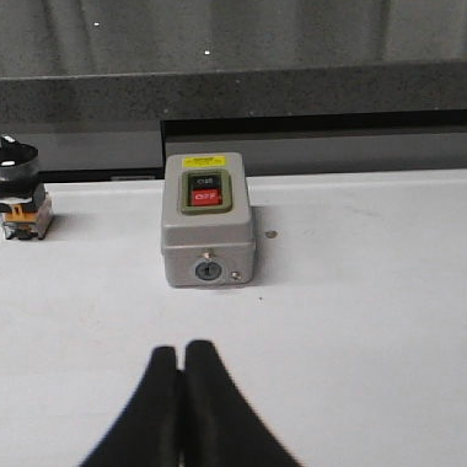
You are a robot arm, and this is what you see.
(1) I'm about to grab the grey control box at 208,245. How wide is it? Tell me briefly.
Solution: 2.2 inches wide.
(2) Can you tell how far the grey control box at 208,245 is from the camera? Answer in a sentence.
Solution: The camera is 14.7 inches from the grey control box at 208,245.
